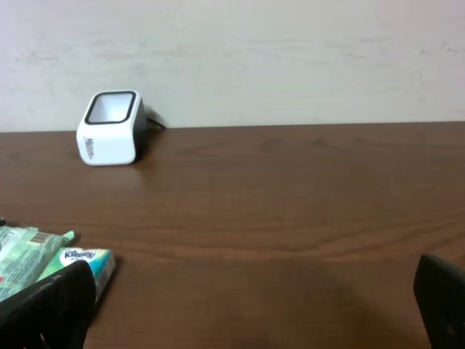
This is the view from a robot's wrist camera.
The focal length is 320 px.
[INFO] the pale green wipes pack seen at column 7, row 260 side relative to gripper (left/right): left
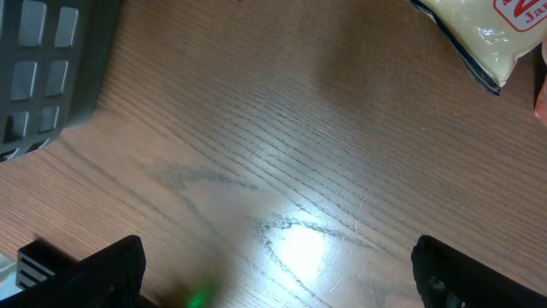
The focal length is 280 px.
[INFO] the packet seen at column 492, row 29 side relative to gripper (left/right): right
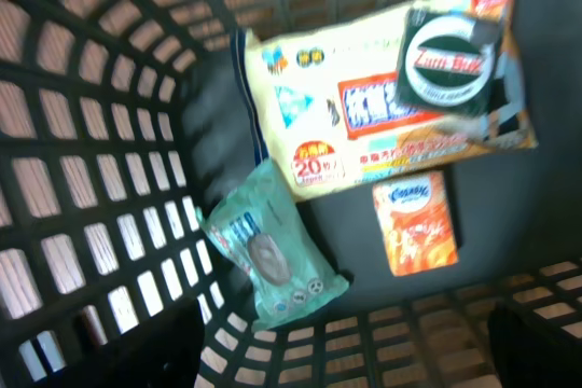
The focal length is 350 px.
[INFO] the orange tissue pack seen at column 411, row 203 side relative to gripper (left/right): right
